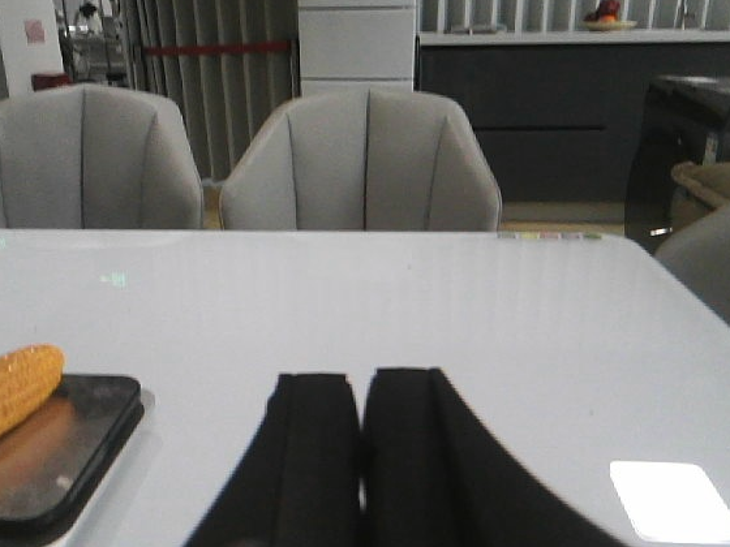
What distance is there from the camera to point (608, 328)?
62.3cm

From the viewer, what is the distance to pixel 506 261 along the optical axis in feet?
2.587

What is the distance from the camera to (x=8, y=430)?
0.401 m

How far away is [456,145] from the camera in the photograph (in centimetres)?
109.5

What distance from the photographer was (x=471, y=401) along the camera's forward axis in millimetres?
506

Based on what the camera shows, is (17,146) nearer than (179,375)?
No

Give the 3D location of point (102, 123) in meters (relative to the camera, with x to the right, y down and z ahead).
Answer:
(-0.490, -0.281, 1.179)

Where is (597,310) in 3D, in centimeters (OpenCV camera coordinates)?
(23.4, 3.7, 66.0)

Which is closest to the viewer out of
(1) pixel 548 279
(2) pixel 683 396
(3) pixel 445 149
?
(2) pixel 683 396

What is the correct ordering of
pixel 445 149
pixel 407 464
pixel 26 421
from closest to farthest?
pixel 407 464, pixel 26 421, pixel 445 149

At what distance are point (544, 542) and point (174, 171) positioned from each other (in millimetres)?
1115

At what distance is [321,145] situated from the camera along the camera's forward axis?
117.2 centimetres

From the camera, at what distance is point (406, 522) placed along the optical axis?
80 millimetres

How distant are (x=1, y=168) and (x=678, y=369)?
1.132 meters

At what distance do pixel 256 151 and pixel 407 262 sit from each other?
46.8 centimetres

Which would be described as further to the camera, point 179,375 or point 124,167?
point 124,167

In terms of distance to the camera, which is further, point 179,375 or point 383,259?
point 383,259

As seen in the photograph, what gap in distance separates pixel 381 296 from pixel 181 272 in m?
0.245

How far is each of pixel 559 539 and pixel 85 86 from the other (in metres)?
1.329

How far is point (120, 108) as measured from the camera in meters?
1.167

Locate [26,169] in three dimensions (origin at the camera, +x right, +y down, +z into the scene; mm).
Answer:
(-623, -191, 1166)

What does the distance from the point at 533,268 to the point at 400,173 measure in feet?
1.477

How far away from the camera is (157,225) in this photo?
1140mm
